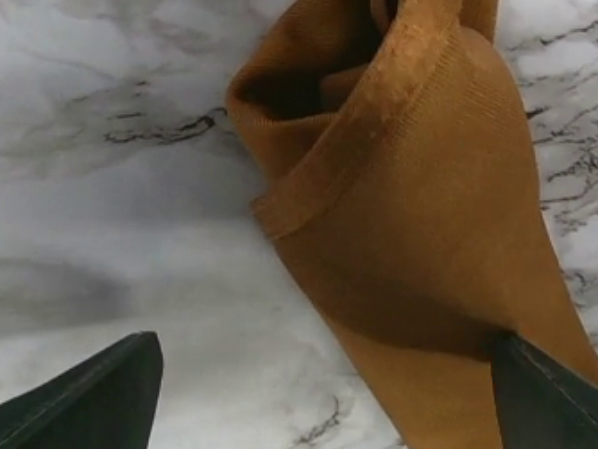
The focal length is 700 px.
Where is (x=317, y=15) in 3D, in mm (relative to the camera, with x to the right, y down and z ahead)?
(4, -40, 137)

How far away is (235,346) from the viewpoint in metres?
0.177

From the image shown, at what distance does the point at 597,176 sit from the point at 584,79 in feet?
0.104

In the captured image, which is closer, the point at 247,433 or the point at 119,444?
the point at 119,444

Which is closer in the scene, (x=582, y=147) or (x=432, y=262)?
(x=432, y=262)

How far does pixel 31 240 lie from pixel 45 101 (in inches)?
1.16

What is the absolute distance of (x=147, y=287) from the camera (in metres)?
0.160

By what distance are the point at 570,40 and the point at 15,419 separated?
143 millimetres

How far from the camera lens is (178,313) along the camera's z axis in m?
0.166

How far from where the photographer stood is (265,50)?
0.137 m

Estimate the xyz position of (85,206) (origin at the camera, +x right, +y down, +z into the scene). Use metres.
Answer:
(-0.043, -0.003, 0.146)

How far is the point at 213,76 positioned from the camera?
14.2 cm

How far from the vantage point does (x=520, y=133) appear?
130mm

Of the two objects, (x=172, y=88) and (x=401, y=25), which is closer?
(x=401, y=25)

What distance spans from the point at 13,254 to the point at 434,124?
0.289ft

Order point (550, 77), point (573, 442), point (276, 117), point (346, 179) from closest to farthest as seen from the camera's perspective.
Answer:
point (573, 442) < point (346, 179) < point (276, 117) < point (550, 77)

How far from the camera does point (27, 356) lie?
0.158m

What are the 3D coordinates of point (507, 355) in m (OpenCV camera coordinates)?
(0.041, 0.026, 0.134)

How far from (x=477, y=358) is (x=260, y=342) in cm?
5.5

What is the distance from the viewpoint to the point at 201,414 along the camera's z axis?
0.605ft

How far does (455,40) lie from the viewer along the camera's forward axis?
0.114 m

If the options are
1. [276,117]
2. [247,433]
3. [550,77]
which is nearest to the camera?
[276,117]

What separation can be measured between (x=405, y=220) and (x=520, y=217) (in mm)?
28
